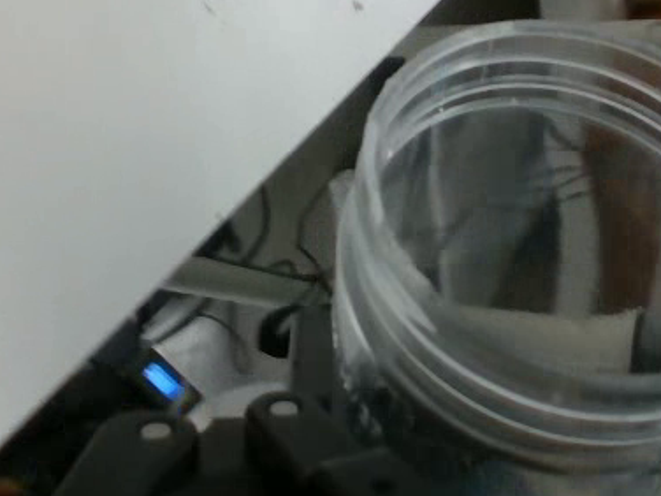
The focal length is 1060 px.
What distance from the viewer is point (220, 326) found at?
1.46 m

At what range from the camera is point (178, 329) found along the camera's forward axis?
1379 millimetres

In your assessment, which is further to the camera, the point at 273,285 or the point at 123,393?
the point at 273,285

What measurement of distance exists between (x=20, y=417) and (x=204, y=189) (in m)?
0.15

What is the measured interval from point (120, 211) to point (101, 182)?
0.02 metres

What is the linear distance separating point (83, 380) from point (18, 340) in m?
0.39

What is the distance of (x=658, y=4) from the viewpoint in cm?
139.9

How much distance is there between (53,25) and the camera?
0.44 m

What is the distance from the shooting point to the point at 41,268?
1.462ft

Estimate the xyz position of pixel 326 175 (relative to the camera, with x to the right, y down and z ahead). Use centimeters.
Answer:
(-0.7, -11.4, 165.0)

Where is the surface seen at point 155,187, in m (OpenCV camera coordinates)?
(-0.083, -0.029, 0.501)

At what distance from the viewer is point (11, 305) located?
43.4 centimetres

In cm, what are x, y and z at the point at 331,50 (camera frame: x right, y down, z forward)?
(0.1, -11.6, 62.0)

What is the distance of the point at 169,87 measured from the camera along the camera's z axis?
501mm

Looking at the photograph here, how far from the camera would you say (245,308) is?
1.51m

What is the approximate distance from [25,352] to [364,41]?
30.8 cm

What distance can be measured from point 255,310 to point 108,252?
41.53 inches

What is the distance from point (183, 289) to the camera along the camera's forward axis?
3.532 ft

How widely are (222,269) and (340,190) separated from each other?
0.68 meters
